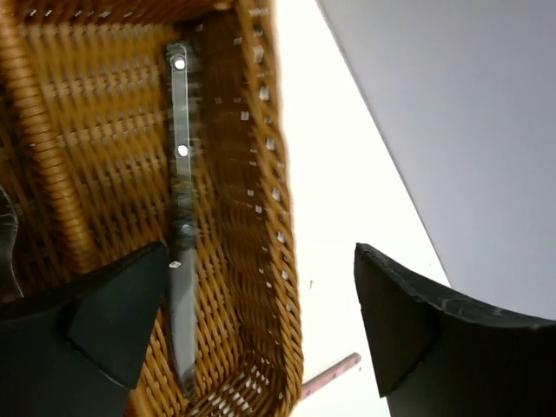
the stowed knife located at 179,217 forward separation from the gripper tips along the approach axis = 4.5 centimetres
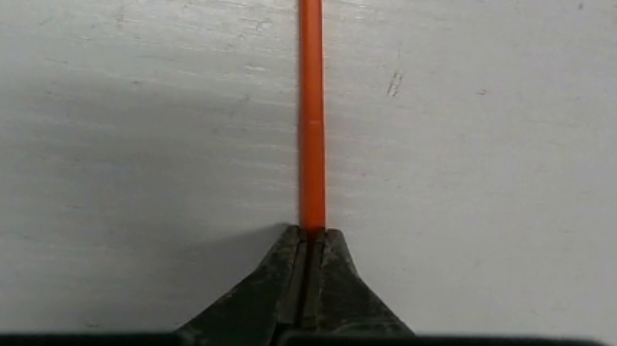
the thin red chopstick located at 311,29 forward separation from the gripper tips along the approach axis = 3.2 centimetres
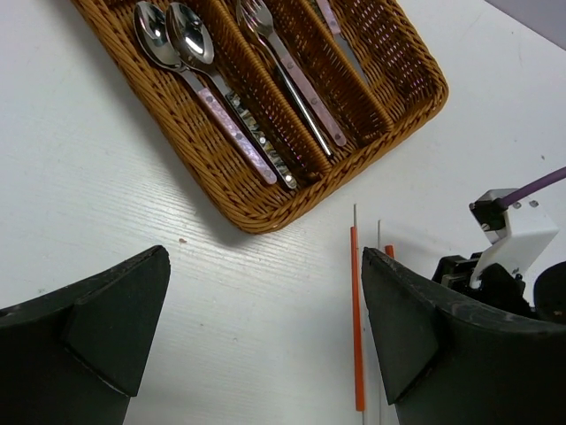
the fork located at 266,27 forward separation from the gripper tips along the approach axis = 31.2 centimetres
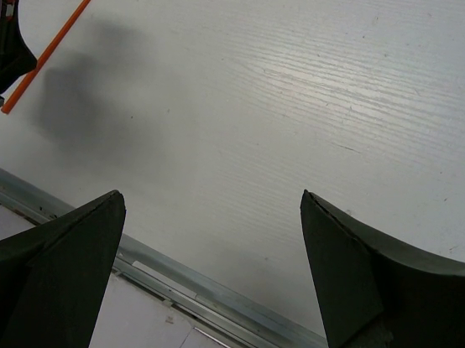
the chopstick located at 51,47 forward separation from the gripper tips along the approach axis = 25.4 centimetres
